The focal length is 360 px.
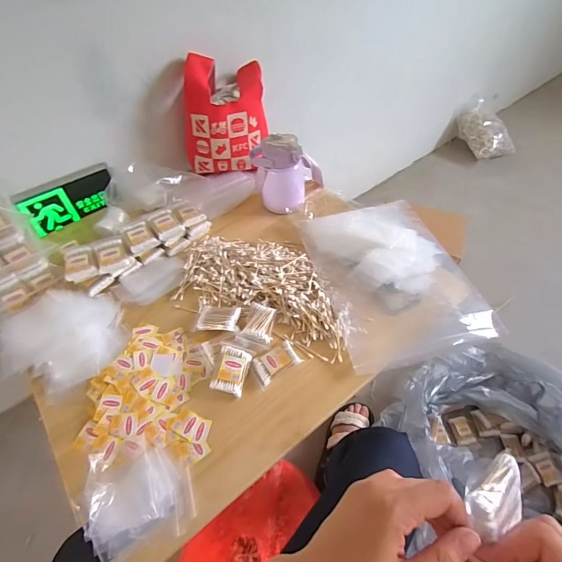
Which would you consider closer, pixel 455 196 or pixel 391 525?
pixel 391 525

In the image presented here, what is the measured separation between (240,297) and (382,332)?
279 millimetres

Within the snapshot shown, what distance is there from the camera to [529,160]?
1828 millimetres

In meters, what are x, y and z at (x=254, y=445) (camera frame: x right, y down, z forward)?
(-0.040, 0.253, 0.543)

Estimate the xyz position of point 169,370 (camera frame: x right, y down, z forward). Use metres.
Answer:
(-0.197, 0.157, 0.628)

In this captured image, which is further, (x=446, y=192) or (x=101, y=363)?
(x=446, y=192)

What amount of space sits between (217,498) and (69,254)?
0.553 meters

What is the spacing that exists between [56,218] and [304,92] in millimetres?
1442

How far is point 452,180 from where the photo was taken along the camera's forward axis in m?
1.688

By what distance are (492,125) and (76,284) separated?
1989 mm

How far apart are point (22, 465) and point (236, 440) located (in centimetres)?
89.6

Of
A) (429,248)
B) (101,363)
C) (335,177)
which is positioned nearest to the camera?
(101,363)

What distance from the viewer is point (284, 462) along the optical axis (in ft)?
2.905

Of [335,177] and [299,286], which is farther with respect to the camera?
[335,177]

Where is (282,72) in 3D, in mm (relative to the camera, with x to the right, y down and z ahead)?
(9, -1038, 1780)

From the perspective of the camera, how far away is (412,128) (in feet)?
6.072

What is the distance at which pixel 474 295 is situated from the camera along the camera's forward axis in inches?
26.75

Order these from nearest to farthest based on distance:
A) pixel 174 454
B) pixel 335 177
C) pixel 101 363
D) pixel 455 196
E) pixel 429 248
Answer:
1. pixel 174 454
2. pixel 101 363
3. pixel 429 248
4. pixel 455 196
5. pixel 335 177

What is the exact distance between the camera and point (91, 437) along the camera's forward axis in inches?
22.54

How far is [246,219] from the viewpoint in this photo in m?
0.875

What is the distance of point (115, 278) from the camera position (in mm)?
747

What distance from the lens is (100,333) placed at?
672mm

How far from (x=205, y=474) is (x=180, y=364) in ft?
0.621
